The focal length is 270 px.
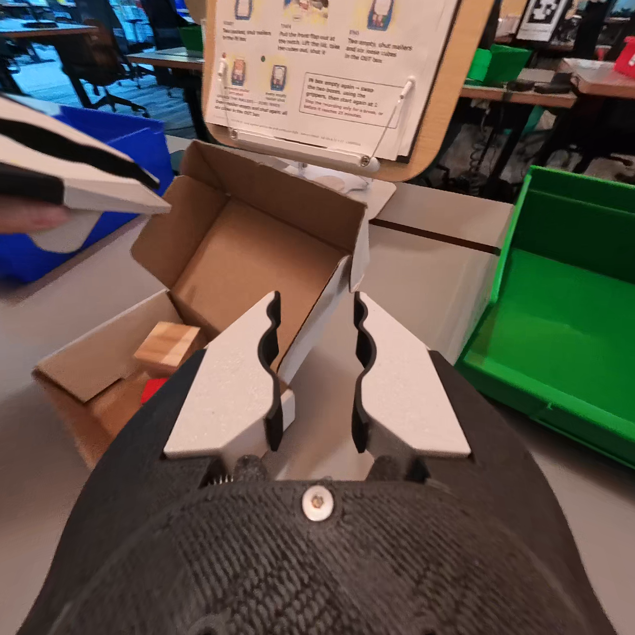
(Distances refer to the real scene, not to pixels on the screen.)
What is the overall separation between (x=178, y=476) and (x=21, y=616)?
209mm

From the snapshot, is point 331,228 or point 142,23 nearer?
point 331,228

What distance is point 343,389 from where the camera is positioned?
0.241 metres

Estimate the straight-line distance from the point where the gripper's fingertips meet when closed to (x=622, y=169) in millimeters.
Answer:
3894

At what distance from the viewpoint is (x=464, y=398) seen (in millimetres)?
75

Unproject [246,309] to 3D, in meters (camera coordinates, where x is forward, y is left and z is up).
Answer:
(0.206, 0.055, 0.007)

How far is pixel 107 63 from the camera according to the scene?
266.2cm

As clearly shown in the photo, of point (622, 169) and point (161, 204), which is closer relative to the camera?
point (161, 204)

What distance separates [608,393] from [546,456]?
10.0cm

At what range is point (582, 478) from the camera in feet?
0.652

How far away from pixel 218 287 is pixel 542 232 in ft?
1.371

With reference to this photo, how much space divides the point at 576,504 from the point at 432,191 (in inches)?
19.12

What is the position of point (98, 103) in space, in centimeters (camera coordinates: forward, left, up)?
(298.5, 245.9, 239.6)

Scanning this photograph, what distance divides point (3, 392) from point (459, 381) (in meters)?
0.351

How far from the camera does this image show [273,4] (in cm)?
31.8

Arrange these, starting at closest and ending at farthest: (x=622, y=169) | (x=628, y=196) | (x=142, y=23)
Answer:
(x=628, y=196), (x=622, y=169), (x=142, y=23)

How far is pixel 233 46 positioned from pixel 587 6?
11.533ft

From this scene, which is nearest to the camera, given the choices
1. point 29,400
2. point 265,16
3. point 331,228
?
point 331,228

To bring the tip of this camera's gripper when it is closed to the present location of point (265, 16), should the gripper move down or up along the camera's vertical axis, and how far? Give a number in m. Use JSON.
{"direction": "up", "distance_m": 0.352}

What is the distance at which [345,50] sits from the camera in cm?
30.6

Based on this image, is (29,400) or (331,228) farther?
(29,400)

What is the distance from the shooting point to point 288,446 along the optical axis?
0.208 m

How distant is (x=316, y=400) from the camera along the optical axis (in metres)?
0.233

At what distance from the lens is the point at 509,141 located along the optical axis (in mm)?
1445

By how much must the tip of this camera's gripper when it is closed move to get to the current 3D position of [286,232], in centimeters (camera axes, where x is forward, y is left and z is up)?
(5.2, 2.4, 5.0)

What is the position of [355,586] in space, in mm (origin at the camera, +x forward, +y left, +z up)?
(40, -6, -41)

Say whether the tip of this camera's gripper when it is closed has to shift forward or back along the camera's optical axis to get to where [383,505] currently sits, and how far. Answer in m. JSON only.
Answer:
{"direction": "back", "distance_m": 0.103}
